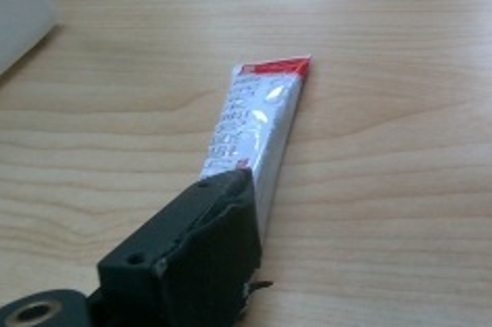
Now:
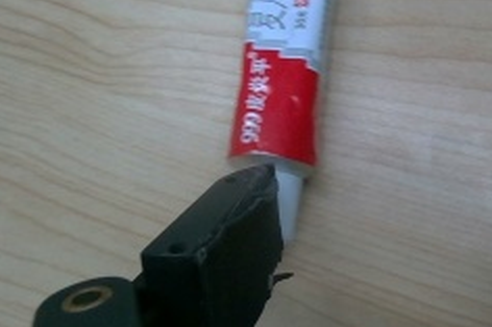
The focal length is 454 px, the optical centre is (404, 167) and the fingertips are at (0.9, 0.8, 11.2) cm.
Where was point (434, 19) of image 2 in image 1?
[361, 171]
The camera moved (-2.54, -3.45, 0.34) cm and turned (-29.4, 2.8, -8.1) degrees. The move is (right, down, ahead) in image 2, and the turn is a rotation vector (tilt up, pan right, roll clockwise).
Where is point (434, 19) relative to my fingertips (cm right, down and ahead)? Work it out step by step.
Same point in image 1: (361, 171)
Lens distortion: small
Without the rotation = (361, 171) rotated by (29.4, -2.8, 8.1) degrees = (348, -93)
Parallax in y = -93 - 19 = -112 px
Pixels from centre = -93 - 167 = -260 px
Depth = (focal length · move down - pixels from centre · move ahead) / parallax = (454 · (-3.45) - (-260) · 0.34) / (-112) = (-1566.3 - (-88.4)) / (-112) = -1477.9 / (-112) = 13.2 cm
Right of the camera = (x - centre x) · depth / focal length = (434 - 404) · 13.2 / 454 = 0.9 cm
Down from the camera = (y - centre y) · depth / focal length = (19 - 167) · 13.2 / 454 = -4.3 cm
From the fingertips = (right, down, depth) - fingertips = (0.9, -4.3, 13.2) - (0.9, 0.8, 11.2) = (0.0, -5.1, 2.0) cm
Would closing now pinch that exact spot? no
